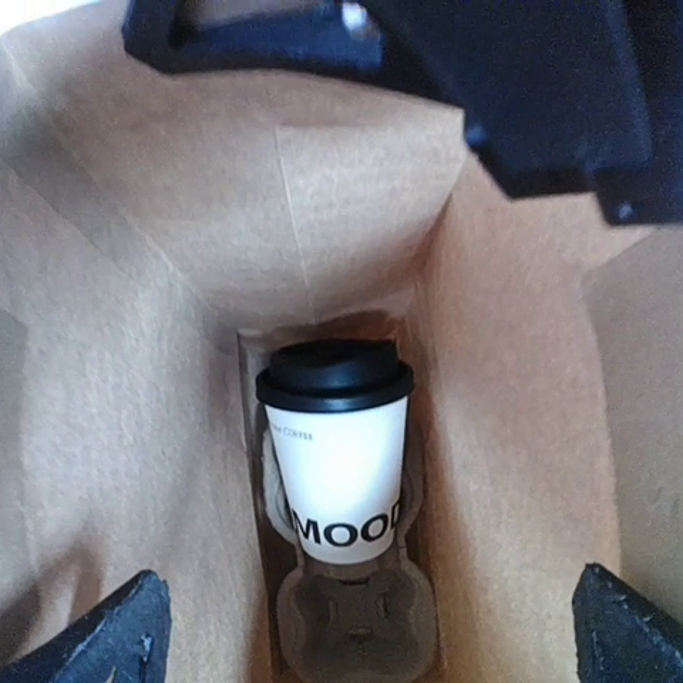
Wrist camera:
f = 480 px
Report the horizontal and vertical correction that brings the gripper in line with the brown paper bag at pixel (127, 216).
Left: 8.3 centimeters, up: 6.7 centimeters

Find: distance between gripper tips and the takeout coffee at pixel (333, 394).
14.3 centimeters

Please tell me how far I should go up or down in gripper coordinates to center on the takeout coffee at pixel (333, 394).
Down: 2.9 centimeters

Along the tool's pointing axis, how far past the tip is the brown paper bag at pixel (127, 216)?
9.0 centimeters

